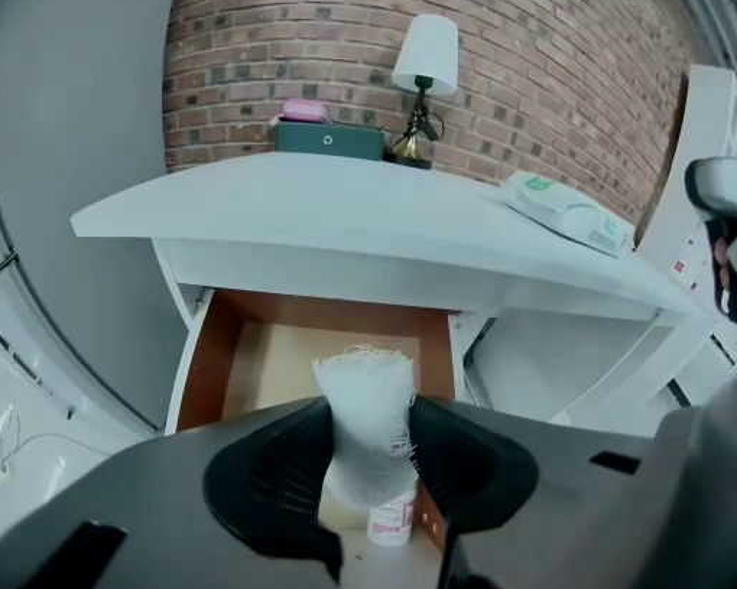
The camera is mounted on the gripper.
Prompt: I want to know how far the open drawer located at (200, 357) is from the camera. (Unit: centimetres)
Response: 19.6 centimetres

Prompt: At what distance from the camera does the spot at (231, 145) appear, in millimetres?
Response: 522 millimetres

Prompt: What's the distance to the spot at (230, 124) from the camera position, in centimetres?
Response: 48.4 centimetres

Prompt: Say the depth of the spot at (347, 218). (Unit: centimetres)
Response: 11.5 centimetres

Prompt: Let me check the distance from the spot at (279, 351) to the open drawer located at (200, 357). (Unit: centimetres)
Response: 12.4 centimetres

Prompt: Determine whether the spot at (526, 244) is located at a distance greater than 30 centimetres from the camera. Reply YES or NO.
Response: NO

